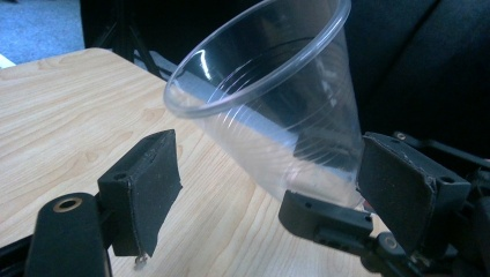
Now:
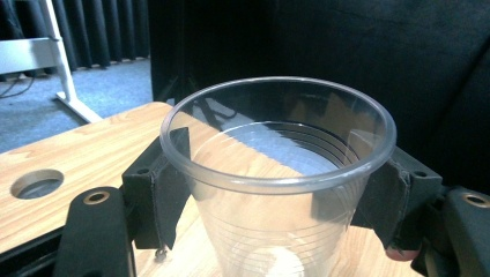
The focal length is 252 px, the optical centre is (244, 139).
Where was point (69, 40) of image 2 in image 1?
out of view
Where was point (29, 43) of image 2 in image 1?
out of view
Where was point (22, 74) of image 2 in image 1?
out of view
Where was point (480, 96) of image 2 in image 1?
[407, 71]
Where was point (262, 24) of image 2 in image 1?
out of view
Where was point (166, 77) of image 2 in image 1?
[102, 23]
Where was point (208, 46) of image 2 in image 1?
out of view
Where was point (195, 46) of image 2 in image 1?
out of view
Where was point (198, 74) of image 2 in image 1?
[141, 23]
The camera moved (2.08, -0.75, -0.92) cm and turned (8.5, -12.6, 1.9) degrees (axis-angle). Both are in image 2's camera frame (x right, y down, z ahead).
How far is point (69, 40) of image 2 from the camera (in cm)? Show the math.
In image 1: out of view, so can't triangulate
Depth ≈ 180.3 cm
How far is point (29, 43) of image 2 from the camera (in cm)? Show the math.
In image 1: out of view, so can't triangulate
Depth ≈ 126.5 cm
